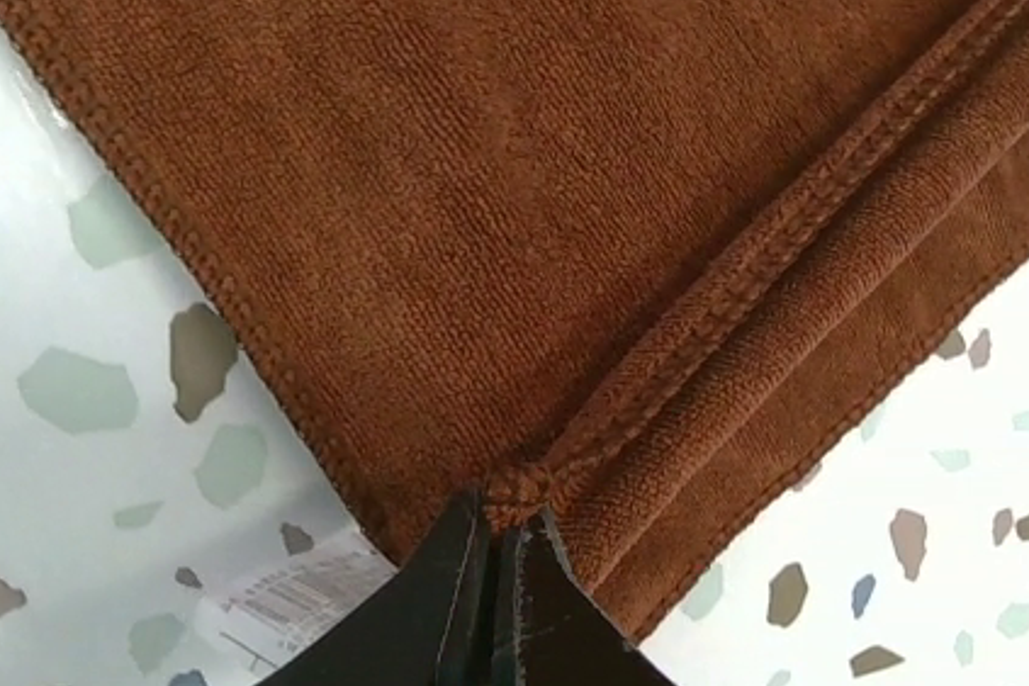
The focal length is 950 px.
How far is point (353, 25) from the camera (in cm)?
16.4
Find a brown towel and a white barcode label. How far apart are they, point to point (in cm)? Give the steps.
Brown towel: at (587, 120), depth ≈ 18.4 cm
White barcode label: at (273, 611), depth ≈ 17.8 cm
Gap in the image plane ≈ 11.1 cm
Depth gap = 18.4 - 17.8 = 0.6 cm
Straight-line distance = √(gap in the image plane² + depth gap²) = √(11.1² + 0.6²) = 11.1 cm
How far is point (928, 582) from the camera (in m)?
0.249
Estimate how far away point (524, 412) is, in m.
0.186
